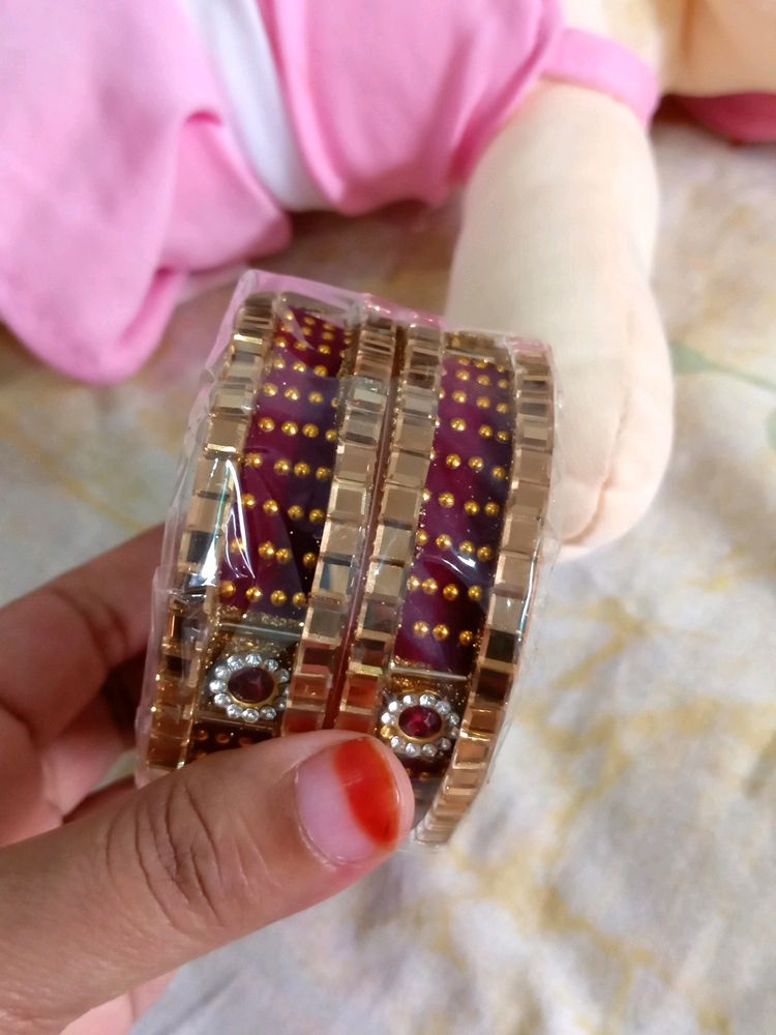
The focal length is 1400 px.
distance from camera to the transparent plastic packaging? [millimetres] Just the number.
169
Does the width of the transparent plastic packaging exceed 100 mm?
No
